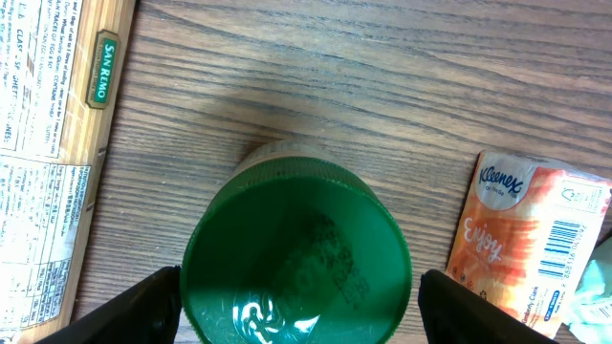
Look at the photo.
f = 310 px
Operator: To tap the long orange package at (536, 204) on the edge nearest to the gripper, which edge should the gripper aim for, right or left as seen by the camera?
Robot: left
Operator: Should an alarm that triggers when the long orange package is right of the gripper in the camera view stay silent?
Robot: no
Operator: Swinging the camera right or left: which one points it more at the barcode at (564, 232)?
Robot: right
Operator: Sliding the barcode straight sideways out of the frame, which way is the shorter trip, right or left?
Robot: right
